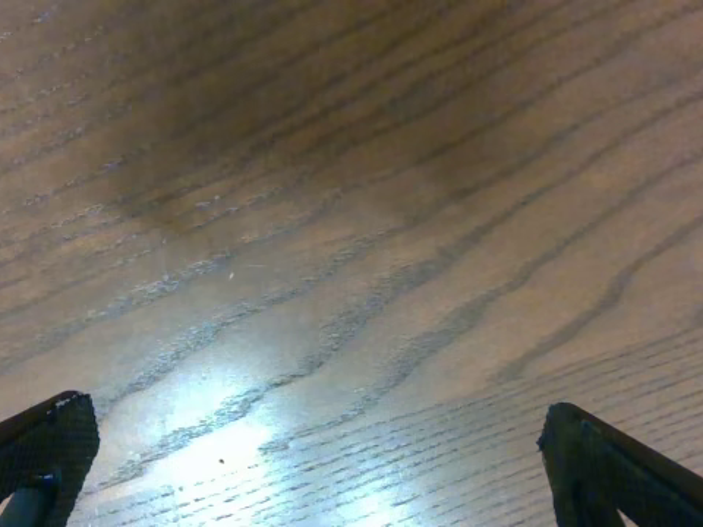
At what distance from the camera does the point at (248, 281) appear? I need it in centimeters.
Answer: 14.4 centimeters from the camera.
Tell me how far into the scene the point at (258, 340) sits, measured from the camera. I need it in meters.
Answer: 0.148 meters.
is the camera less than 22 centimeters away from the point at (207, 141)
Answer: Yes.
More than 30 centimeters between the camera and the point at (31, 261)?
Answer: No.
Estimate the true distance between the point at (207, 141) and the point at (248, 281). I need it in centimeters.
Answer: I get 4.3 centimeters.
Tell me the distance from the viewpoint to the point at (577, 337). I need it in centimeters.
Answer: About 15.6 centimeters from the camera.
